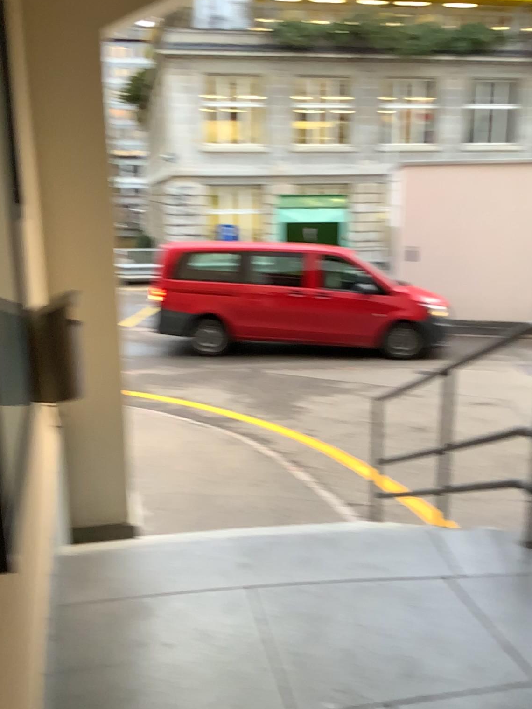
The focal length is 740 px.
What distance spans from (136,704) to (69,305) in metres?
2.96

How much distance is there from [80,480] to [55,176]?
1928mm

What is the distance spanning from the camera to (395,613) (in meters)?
2.59

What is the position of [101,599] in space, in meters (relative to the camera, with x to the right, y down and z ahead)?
(-0.60, 0.90, 2.71)

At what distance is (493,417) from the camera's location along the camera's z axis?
3637 mm

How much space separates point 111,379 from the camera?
489 centimetres

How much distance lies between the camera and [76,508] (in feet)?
16.1

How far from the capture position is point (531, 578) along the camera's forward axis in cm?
281

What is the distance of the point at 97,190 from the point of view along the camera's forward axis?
15.0ft

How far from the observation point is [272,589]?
277 centimetres

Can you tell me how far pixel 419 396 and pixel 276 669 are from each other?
100 inches

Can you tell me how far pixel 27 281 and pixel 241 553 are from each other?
143 cm

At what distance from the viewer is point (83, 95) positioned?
4413 mm

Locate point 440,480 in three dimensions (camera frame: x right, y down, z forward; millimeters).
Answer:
(968, 699, 4097)

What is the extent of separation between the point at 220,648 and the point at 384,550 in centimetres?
95

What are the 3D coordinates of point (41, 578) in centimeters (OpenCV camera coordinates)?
(-58, 58, 191)

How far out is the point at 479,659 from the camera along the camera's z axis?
7.62ft
